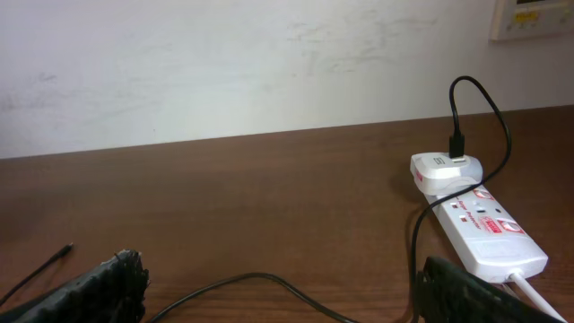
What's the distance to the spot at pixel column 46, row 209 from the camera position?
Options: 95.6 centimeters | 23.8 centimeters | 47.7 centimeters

47.7 centimeters

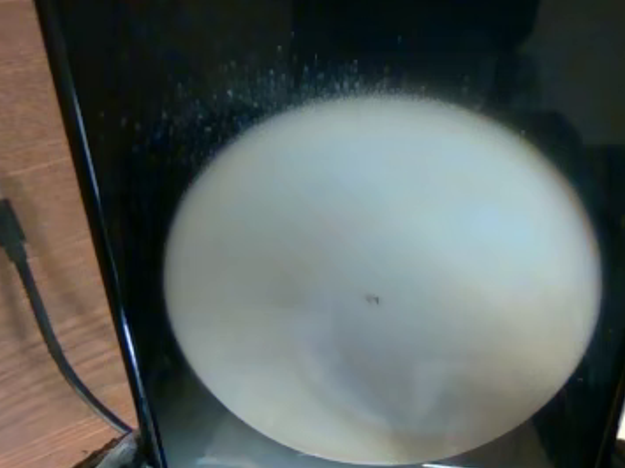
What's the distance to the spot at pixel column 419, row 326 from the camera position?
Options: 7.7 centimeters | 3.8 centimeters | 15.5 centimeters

7.7 centimeters

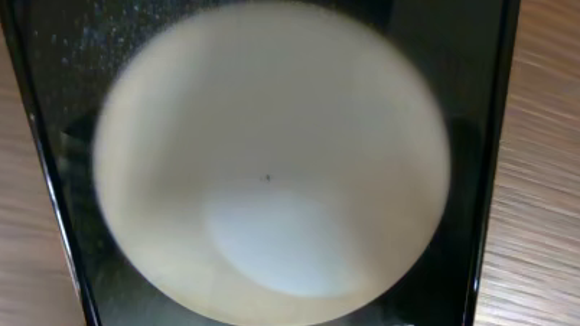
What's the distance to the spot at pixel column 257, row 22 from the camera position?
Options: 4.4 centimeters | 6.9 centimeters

6.9 centimeters

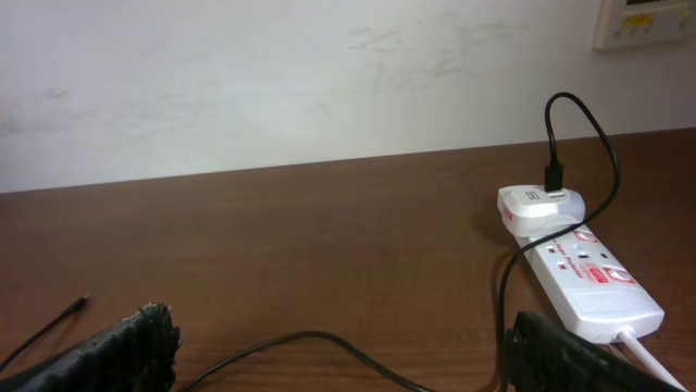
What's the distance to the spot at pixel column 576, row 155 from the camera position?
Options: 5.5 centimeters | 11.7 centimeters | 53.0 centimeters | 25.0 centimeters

53.0 centimeters

